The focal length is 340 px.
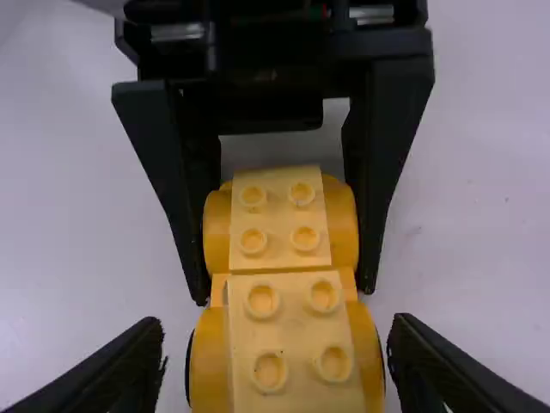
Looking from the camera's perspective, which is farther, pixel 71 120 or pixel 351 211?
pixel 71 120

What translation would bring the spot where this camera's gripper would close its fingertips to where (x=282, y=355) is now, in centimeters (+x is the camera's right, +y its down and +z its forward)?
(0.1, 0.3, -0.6)

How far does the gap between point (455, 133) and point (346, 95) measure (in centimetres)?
8.3

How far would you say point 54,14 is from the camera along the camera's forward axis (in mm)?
261

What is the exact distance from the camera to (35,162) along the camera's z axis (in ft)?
0.604

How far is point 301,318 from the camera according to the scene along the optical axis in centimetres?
9.4

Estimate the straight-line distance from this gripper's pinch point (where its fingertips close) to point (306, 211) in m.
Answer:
0.040

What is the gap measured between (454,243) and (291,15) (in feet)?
0.366

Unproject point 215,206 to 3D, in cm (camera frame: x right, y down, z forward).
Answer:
(-2.2, -0.1, 12.1)

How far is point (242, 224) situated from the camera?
0.111 m

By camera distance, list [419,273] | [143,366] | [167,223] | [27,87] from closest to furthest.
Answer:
[143,366] → [419,273] → [167,223] → [27,87]

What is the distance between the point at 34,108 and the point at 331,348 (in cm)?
22.5

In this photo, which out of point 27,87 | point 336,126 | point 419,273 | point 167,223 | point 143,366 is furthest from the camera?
point 27,87

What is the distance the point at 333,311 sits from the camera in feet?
0.305

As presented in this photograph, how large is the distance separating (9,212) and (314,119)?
15.7 centimetres

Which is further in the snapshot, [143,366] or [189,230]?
[189,230]

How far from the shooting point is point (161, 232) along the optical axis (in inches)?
6.16

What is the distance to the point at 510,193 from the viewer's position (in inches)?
6.09

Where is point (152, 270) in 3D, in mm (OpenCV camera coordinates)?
(-54, 26, 147)

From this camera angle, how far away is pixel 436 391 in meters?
0.069

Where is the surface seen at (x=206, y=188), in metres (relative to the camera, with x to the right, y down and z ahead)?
(-0.027, -0.009, 0.133)

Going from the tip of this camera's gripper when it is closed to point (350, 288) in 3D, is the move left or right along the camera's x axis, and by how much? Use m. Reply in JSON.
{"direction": "right", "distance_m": 0.024}

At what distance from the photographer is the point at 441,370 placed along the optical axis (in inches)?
2.64

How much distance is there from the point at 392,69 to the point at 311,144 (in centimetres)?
8.5

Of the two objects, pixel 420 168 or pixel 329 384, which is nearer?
pixel 329 384

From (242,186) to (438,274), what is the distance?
88 mm

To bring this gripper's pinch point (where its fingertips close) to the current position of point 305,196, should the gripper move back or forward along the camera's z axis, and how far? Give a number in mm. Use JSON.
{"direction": "forward", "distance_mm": 20}
